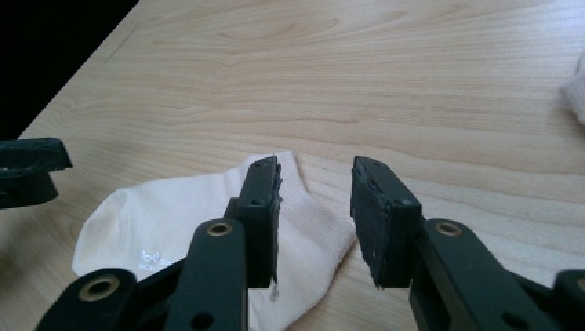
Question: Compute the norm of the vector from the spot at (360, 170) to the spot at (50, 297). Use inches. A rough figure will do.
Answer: 9in

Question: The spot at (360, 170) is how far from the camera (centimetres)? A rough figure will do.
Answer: 9cm

